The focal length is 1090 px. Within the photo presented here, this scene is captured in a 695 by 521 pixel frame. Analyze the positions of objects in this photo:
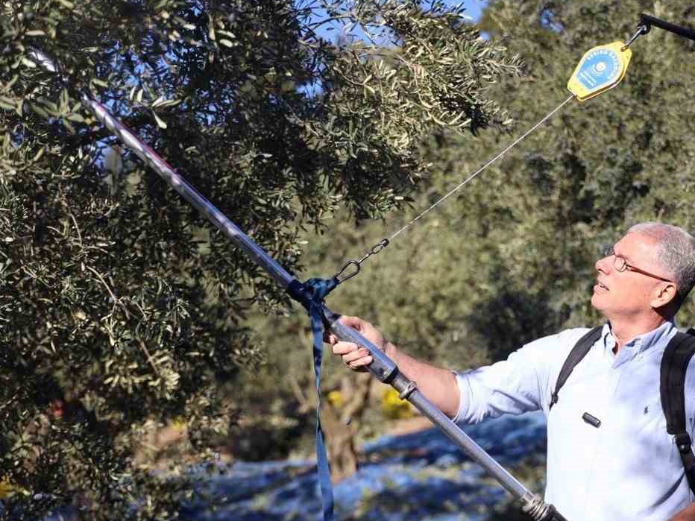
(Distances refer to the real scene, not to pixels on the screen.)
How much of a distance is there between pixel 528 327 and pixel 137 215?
8.91m

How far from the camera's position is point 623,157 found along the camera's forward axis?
10.5 m

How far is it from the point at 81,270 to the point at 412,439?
2129 centimetres

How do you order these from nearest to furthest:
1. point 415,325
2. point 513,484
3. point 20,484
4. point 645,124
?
1. point 513,484
2. point 20,484
3. point 645,124
4. point 415,325

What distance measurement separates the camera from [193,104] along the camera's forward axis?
5.07 meters

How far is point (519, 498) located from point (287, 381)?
19627mm

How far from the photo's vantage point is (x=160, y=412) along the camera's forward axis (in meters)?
6.63

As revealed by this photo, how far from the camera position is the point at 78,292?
14.9 feet

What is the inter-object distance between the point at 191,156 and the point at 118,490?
2049mm

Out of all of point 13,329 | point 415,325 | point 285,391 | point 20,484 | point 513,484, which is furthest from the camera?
point 285,391

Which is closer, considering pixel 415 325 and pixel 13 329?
pixel 13 329

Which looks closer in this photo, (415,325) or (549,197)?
(549,197)

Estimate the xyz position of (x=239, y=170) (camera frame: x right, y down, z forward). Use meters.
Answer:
(-0.52, -0.44, 5.35)

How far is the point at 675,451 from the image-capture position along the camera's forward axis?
148 inches

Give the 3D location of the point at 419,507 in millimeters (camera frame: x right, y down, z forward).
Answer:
(1152, 3982, 17281)

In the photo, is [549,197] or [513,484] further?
[549,197]

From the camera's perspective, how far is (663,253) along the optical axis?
3942mm

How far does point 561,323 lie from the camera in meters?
12.0

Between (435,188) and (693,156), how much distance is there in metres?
4.11

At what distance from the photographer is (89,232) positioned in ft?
15.5

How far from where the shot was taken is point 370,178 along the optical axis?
5.49 metres

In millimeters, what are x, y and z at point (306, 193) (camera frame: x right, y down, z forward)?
(-197, -330, 5408)

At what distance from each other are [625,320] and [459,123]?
1889 mm
